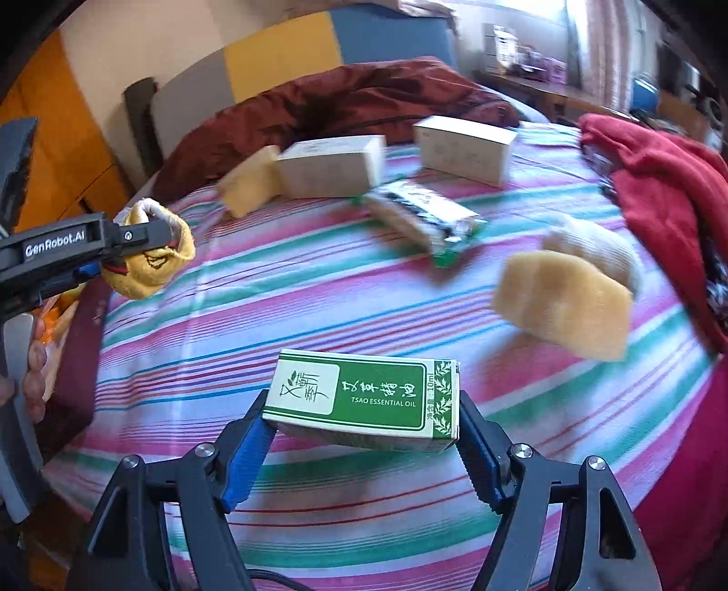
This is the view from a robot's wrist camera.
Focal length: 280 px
<question>What is the direct line distance between the surface at 179,370 and the surface at 224,153?</question>
<answer>13.2 inches</answer>
<question>How much distance lies between the surface at 573,187 and the surface at 211,330, point to point?</question>
<answer>15.3 inches</answer>
<question>How far is the surface at 207,347 from me, looking through this camera?</question>
<answer>7.0 inches</answer>
<question>Which is closest to the camera between the surface at 179,370 and the surface at 442,388?</question>
<answer>The surface at 442,388</answer>
<question>Checking: how far is the surface at 224,153 from my camera right now?</question>
<answer>13.0 inches</answer>
